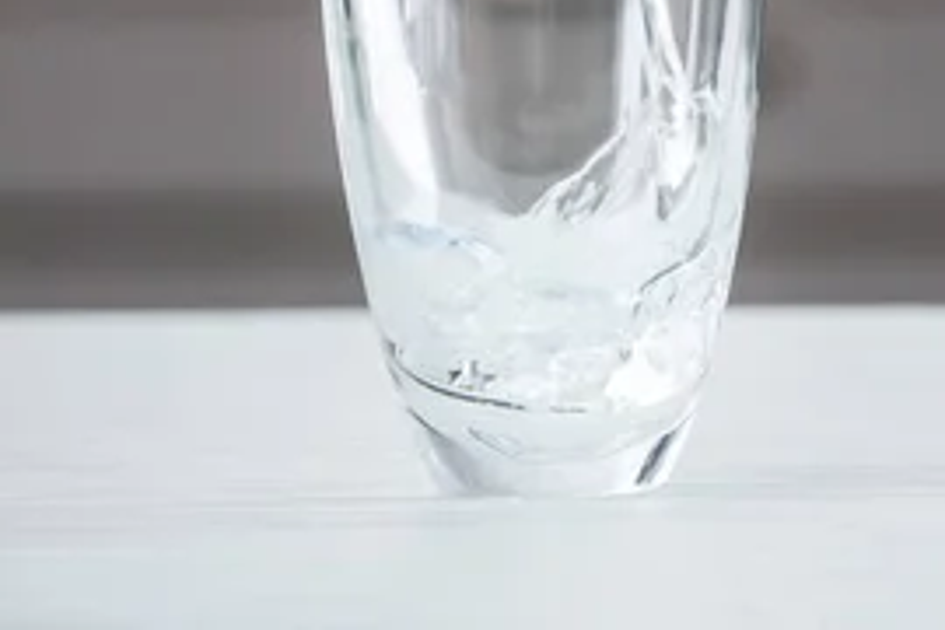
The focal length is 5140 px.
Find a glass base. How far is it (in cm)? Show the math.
Location: (547, 470)
Endpoints: (425, 460), (673, 467)
Size in pixels = √((673 - 425)² + (467 - 460)²) = 248 px
True size ≈ 4.5 cm
Distance = focal length · true size / size in pixels = 5140 · 4.5 / 248 = 93.3 cm
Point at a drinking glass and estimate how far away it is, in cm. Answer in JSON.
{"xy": [544, 127], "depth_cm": 91.7}
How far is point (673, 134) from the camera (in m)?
0.929
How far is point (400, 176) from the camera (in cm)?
92.5
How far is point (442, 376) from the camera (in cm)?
92.7
